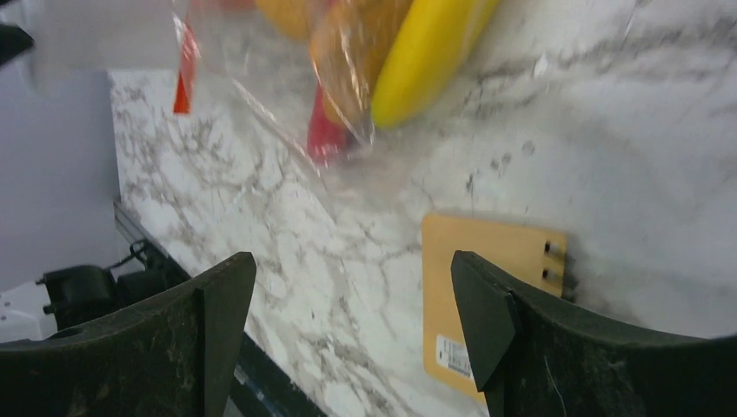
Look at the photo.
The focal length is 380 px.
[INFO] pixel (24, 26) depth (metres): 0.237
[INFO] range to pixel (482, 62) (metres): 0.189
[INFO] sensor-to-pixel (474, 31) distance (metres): 0.173
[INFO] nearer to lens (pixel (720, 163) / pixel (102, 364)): pixel (102, 364)
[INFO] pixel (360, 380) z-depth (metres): 0.302
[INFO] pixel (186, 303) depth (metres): 0.092
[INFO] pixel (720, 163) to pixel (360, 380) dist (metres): 0.264
